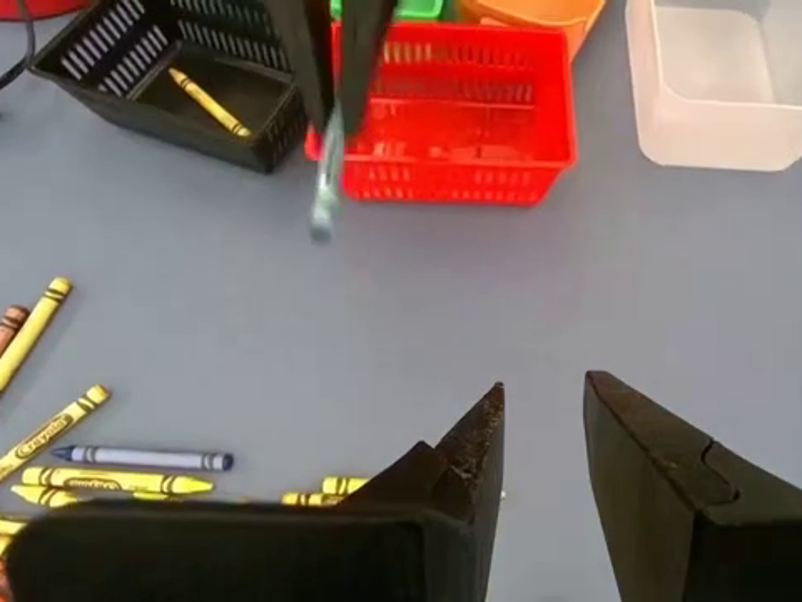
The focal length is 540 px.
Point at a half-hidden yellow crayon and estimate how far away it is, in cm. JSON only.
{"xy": [55, 477], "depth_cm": 26.8}
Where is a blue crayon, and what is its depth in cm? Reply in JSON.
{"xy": [89, 454], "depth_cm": 27.5}
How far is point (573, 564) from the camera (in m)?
0.268
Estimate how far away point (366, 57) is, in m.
0.209
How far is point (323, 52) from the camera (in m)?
0.215
